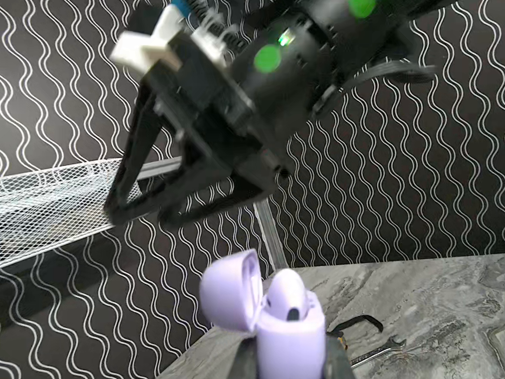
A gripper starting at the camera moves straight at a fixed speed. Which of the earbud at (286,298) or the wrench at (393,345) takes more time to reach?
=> the wrench
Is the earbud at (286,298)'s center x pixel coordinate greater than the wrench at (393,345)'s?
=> no
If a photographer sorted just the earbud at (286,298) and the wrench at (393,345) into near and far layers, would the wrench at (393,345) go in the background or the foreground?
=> the background
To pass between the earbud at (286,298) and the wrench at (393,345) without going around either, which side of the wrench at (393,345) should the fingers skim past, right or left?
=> left
